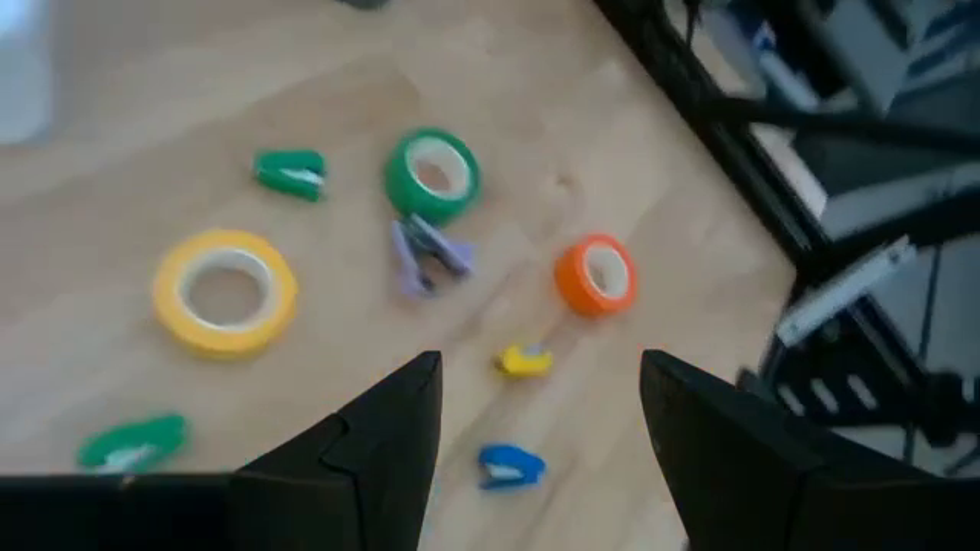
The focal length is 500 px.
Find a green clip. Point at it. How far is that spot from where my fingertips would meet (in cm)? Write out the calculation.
Where the fingertips would meet: pixel (539, 367), depth: about 11.0 cm
Green clip: pixel (291, 170), depth: about 28.3 cm
Ahead = object depth - fingertip depth = 28.3 - 11.0 = 17.3 cm
Right of the fingertips: about -12.6 cm
Down from the fingertips: about -8.2 cm
Straight-line distance = sqrt(ahead^2 + right^2 + down^2) = sqrt(17.3^2 + (-12.6)^2 + (-8.2)^2) = 22.9 cm
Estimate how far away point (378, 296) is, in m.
0.301
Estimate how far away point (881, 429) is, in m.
0.609
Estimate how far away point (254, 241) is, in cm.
25.1
